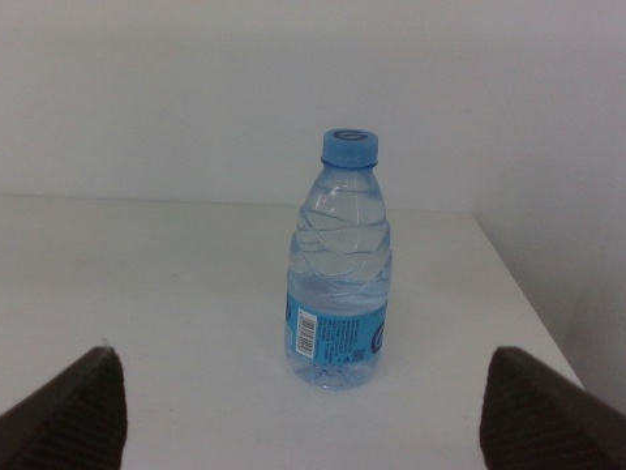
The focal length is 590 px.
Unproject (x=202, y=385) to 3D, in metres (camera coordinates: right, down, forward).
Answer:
(-0.071, 0.098, 0.377)

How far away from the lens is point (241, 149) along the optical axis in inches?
24.09

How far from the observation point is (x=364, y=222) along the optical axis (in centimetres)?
34.8

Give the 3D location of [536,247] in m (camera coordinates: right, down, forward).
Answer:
(0.247, 0.014, 0.678)

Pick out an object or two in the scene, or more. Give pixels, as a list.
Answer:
- water bottle (339, 261)

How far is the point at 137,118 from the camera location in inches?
23.24

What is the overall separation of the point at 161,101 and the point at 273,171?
0.136m

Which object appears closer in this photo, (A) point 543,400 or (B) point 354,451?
(A) point 543,400

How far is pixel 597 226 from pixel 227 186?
0.402m

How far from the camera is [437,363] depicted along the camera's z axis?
1.374 feet

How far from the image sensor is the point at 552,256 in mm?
684

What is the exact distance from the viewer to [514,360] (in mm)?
111

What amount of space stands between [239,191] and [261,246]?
9.9 cm

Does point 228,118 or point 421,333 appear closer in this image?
point 421,333

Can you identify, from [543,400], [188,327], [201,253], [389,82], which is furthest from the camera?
[389,82]

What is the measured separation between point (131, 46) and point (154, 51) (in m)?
0.023

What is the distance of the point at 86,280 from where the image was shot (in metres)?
0.483

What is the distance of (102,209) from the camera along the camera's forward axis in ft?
1.998
